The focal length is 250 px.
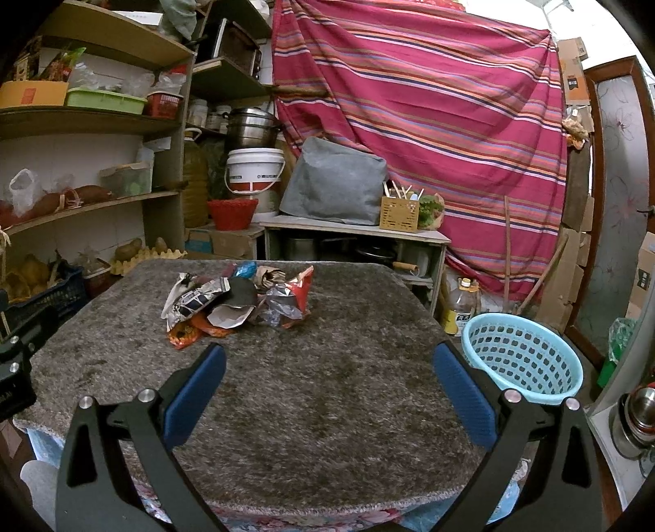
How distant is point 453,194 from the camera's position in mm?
1209

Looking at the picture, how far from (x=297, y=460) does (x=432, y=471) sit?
124mm

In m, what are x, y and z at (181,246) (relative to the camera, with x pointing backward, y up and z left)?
(-0.947, 0.098, 0.629)

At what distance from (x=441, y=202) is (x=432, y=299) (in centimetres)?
47.7

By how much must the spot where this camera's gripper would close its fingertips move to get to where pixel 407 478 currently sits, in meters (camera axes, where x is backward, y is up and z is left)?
(-0.026, -0.148, -0.069)

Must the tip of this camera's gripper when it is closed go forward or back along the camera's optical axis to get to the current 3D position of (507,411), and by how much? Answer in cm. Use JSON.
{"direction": "back", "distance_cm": 7.3}

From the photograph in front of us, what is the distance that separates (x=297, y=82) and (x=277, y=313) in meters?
1.372

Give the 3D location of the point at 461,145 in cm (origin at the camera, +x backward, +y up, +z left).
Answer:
(-111.2, 67.4, -72.2)

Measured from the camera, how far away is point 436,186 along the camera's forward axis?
1.207m

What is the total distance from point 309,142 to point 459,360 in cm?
115.4

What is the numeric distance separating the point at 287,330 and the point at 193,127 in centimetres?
109.7

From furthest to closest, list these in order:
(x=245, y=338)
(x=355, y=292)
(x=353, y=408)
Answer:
(x=355, y=292), (x=245, y=338), (x=353, y=408)

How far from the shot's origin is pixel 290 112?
1.228 m

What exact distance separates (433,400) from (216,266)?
56.9cm

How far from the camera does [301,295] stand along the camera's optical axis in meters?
0.381

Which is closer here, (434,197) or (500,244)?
(434,197)

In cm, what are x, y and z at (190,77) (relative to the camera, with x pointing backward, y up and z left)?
(-70.8, 80.4, 57.9)

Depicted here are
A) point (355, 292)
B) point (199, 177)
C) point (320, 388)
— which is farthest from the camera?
point (199, 177)

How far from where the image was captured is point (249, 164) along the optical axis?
1.092 m

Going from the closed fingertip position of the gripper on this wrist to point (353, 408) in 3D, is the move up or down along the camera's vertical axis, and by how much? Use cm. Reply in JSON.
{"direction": "down", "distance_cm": 11.3}

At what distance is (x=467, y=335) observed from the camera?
35.0cm

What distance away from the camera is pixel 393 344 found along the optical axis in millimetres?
354

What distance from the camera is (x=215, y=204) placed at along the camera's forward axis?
37.49 inches

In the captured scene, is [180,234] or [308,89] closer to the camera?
[180,234]

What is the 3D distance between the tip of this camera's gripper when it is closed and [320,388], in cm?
17.4

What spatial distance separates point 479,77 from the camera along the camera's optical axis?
897 mm

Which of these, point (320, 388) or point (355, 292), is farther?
point (355, 292)
